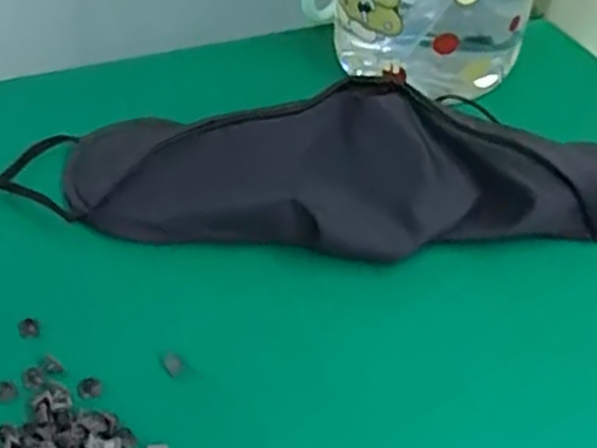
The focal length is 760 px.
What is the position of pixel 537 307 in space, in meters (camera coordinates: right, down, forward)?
(0.102, 0.036, 0.336)

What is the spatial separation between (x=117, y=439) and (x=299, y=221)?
0.320ft

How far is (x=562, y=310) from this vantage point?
33.7 centimetres

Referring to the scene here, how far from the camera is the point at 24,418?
0.702 feet

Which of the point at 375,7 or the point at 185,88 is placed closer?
the point at 375,7

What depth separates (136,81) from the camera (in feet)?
1.142

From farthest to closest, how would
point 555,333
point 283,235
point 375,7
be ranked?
point 555,333 > point 375,7 > point 283,235

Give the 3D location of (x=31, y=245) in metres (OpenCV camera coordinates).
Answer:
(-0.101, 0.008, 0.277)

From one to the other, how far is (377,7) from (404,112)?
0.052 metres

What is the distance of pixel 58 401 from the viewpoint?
0.218 meters

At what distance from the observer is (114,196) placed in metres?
0.268

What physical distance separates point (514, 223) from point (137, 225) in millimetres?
131

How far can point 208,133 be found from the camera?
0.893 ft

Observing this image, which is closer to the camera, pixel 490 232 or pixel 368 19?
pixel 490 232

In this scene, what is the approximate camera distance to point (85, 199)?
27.2cm

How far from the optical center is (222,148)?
265 mm

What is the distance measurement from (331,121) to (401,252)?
2.14 inches

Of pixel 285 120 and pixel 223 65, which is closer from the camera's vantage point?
pixel 285 120

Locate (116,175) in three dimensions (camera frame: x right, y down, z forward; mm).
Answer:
(-66, -18, 271)

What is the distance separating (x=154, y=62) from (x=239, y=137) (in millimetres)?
104

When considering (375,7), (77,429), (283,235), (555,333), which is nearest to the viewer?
(77,429)

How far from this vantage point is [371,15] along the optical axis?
30.9cm
